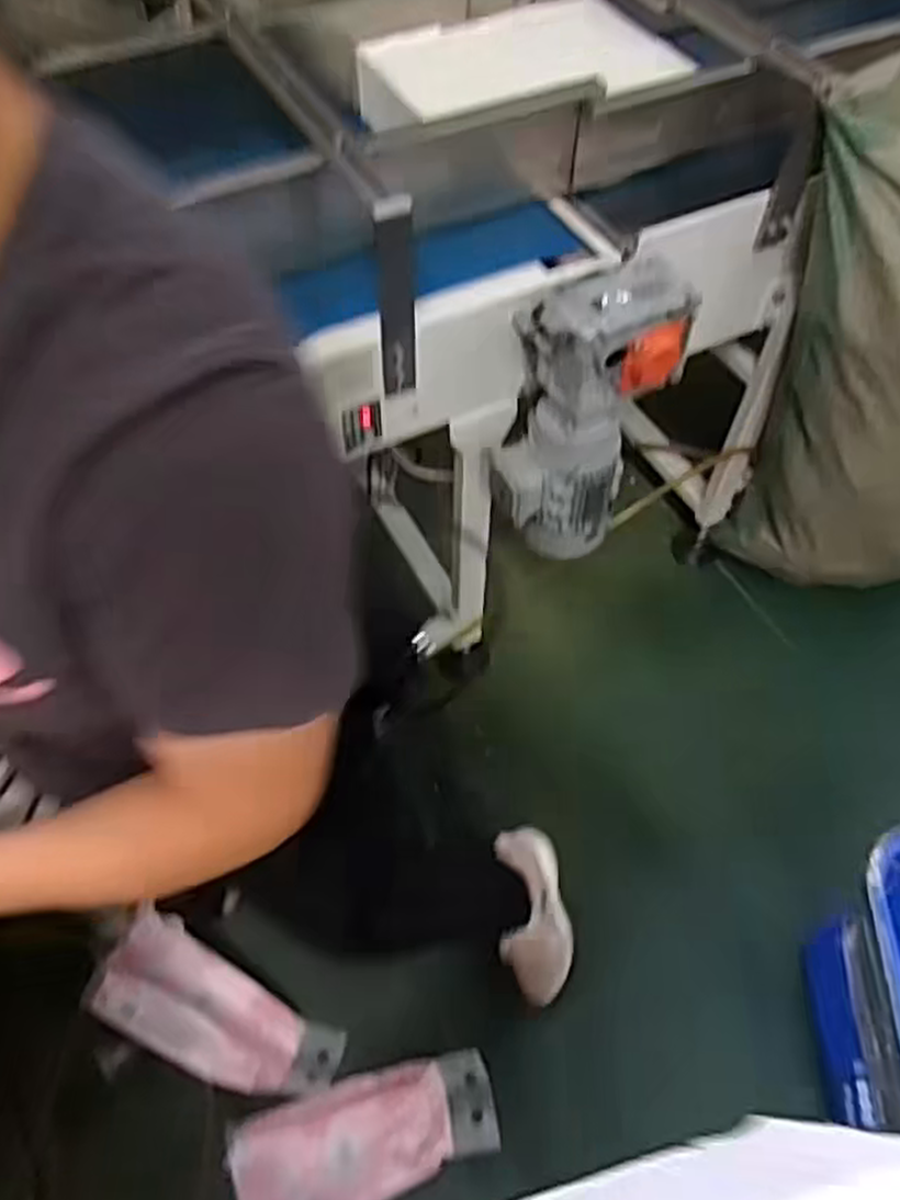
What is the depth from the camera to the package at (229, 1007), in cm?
124.0
